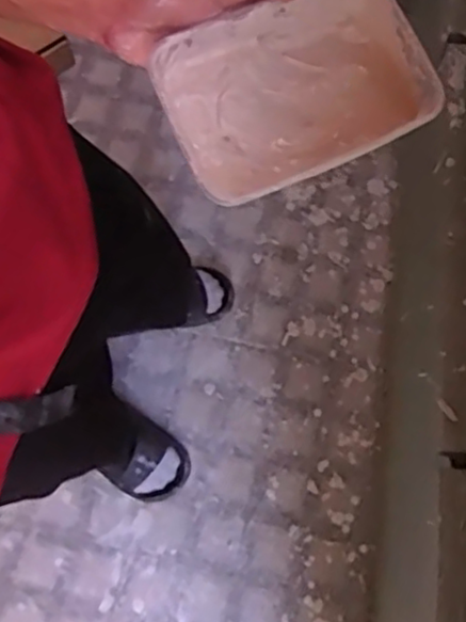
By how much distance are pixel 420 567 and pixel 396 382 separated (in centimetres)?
32.4

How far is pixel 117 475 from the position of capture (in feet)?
4.690

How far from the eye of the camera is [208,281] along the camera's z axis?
1485 millimetres

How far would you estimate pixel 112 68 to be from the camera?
163.3cm

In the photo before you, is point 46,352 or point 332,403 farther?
point 332,403

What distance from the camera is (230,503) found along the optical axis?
143.1 centimetres

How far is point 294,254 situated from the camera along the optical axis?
5.078 ft

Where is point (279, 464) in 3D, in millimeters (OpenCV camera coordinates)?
(95, 288, 1454)

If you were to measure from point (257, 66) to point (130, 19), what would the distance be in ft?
0.286

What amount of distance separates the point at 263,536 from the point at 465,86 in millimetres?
902

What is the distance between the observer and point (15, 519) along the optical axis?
1.447 m

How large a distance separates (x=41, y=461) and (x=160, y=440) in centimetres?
66.8

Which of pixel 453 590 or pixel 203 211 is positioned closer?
pixel 453 590

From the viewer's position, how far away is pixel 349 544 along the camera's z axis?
1.406 m

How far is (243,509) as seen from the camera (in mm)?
1432

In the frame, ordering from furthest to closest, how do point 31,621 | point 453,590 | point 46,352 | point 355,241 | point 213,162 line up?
point 355,241, point 31,621, point 453,590, point 46,352, point 213,162

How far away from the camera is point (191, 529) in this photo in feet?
4.697

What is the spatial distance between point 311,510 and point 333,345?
1.024 ft

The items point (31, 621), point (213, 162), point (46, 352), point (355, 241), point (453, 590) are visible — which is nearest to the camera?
point (213, 162)

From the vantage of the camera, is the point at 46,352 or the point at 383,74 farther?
the point at 46,352

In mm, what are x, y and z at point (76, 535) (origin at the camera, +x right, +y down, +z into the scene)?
(-280, 396, 1437)

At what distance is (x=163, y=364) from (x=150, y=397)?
0.224 feet

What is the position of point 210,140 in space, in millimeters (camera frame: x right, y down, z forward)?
(-14, -107, 438)
